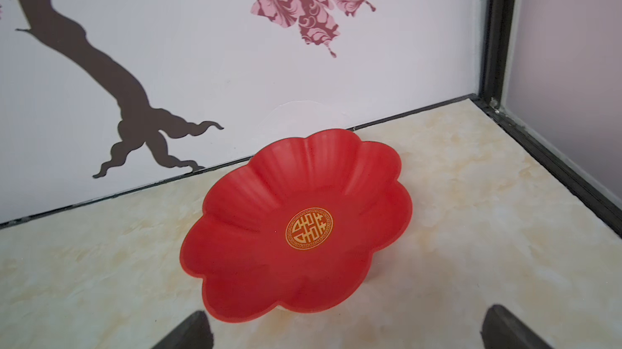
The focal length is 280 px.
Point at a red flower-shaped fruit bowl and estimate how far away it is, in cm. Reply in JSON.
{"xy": [301, 213], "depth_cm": 36.8}
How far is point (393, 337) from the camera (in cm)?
23.9
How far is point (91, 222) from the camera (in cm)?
45.3
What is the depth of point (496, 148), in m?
0.381
